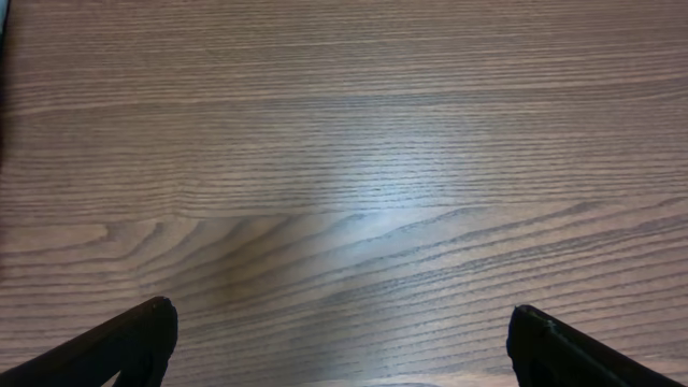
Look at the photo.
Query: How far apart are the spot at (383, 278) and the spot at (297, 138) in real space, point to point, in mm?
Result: I get 123mm.
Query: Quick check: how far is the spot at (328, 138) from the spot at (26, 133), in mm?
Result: About 223mm.
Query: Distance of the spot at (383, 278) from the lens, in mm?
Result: Depth: 257mm.
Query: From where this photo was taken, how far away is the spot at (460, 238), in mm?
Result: The spot at (460, 238) sits about 263mm away.
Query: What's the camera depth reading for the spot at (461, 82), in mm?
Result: Roughly 276mm from the viewpoint.
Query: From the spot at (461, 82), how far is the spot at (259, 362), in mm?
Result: roughly 260mm
